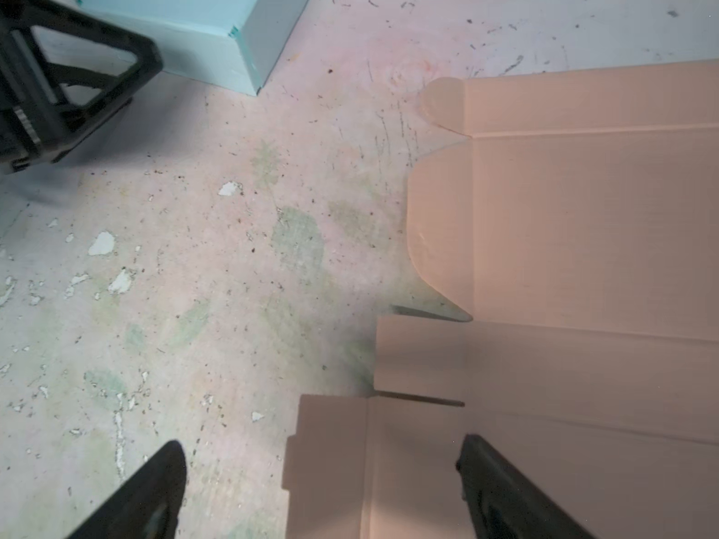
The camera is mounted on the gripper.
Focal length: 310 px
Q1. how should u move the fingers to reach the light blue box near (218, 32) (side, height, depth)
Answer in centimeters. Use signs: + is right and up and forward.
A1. -6.2, 13.0, 18.5

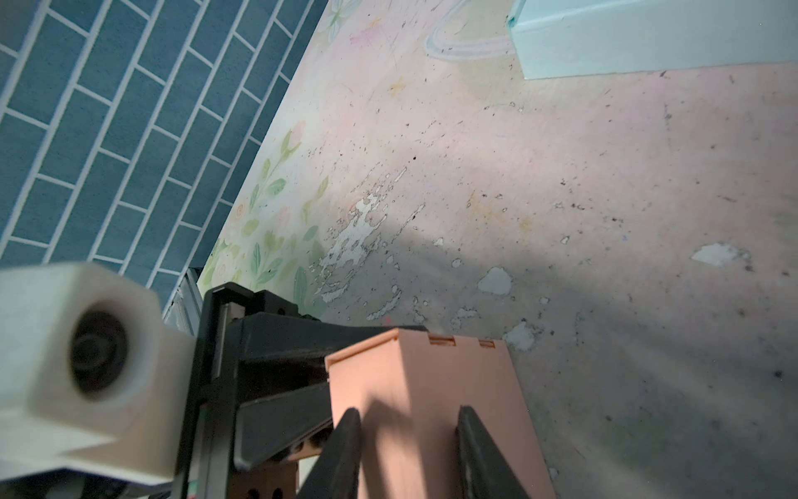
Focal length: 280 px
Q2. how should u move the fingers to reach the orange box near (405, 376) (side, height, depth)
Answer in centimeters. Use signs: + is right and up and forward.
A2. 0.1, 1.6, 0.3

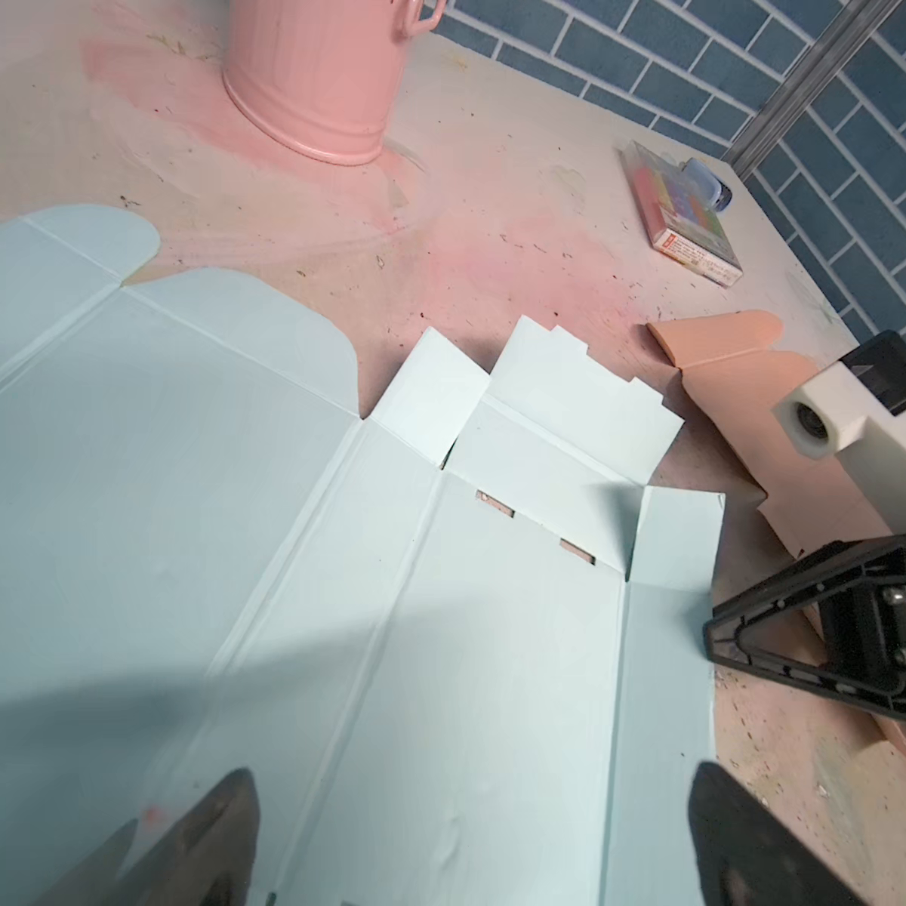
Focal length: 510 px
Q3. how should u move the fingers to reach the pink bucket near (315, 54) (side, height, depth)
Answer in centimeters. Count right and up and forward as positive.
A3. -7.3, 15.7, 25.7

